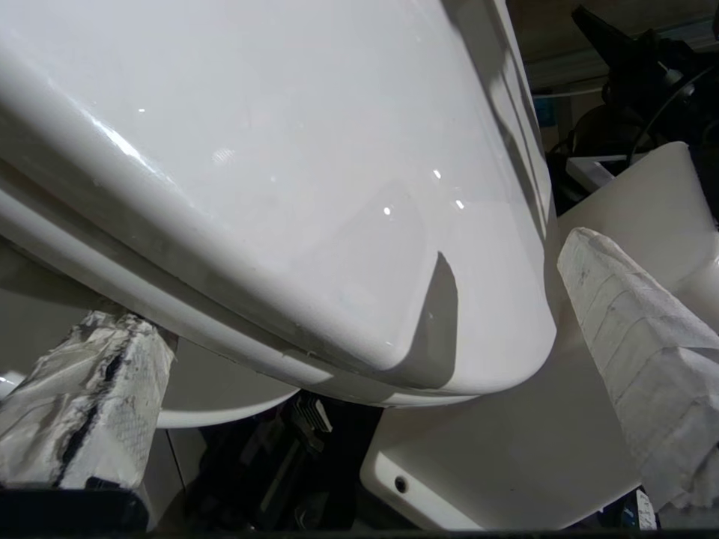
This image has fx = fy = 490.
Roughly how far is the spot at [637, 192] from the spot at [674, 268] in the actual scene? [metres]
Roughly 0.086 metres

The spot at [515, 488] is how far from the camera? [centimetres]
Roughly 32.5 centimetres

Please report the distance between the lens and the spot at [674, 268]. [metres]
Roughly 0.231 metres

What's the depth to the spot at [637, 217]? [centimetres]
Roughly 28.2 centimetres

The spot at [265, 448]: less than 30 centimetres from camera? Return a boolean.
False

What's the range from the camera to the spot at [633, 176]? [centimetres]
Roughly 31.8 centimetres

